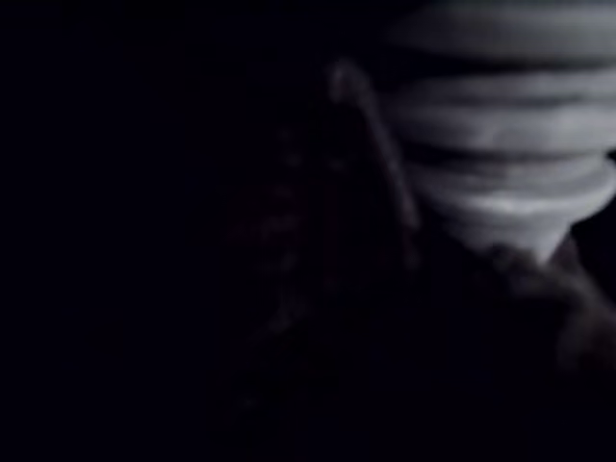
Camera-to-spot at pixel (524, 94) range?
(1) 12.8 centimeters
(2) 6.2 centimeters
Answer: 2
Is the spot at pixel (526, 257) at less than 4 centimeters from the camera?
(1) No
(2) Yes
Answer: 1
Tell me how far into the scene the spot at pixel (296, 315) sits, measured from the camera.
(1) 7.3 centimeters
(2) 32.6 centimeters
(3) 15.5 centimeters
Answer: 1
Check whether the distance from the camera to the spot at pixel (559, 115) is below 4 centimeters.
(1) Yes
(2) No
Answer: 2
Along the viewing direction, how far away is the spot at pixel (522, 275)?
(1) 2.3 centimeters
(2) 12.3 centimeters
(3) 7.0 centimeters
(4) 4.0 centimeters
Answer: 3
From the camera, how far is the spot at pixel (521, 216)?
(1) 4.2 centimeters
(2) 6.9 centimeters
(3) 2.5 centimeters
Answer: 2
